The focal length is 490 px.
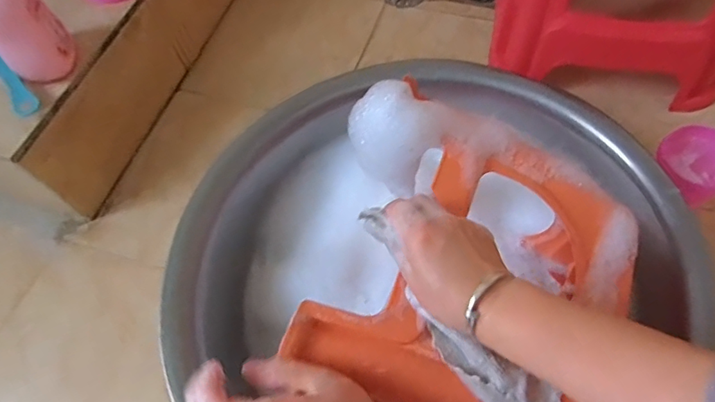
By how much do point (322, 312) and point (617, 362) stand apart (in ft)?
0.64

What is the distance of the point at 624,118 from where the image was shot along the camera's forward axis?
79.3 cm

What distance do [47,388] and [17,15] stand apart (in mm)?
451

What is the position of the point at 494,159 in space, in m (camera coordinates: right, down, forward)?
(0.125, -0.038, 0.437)

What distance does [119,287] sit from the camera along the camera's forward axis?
2.331 feet

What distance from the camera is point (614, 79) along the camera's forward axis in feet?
2.54

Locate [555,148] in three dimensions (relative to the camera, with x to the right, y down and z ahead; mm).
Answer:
(264, -69, 634)

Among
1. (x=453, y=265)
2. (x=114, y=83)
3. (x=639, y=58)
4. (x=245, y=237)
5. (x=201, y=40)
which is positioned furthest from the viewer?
(x=201, y=40)

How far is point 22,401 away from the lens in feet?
2.16

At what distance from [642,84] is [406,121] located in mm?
553

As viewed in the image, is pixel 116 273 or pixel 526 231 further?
pixel 116 273

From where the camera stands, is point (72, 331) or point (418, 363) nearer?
point (418, 363)

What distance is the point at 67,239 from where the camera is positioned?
0.76 meters

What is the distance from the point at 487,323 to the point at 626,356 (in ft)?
0.27

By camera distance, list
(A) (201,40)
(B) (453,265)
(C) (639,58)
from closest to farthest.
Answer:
(B) (453,265) → (C) (639,58) → (A) (201,40)

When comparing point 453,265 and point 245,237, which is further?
point 245,237

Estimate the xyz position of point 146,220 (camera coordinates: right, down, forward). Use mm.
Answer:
(-309, 29, 770)

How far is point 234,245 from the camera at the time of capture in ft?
1.96

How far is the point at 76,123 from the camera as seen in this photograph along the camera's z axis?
2.252 ft

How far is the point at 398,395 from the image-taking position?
353 millimetres

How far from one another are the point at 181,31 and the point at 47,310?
0.47 meters

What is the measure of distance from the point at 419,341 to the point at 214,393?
0.14m

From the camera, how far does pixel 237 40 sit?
36.85 inches
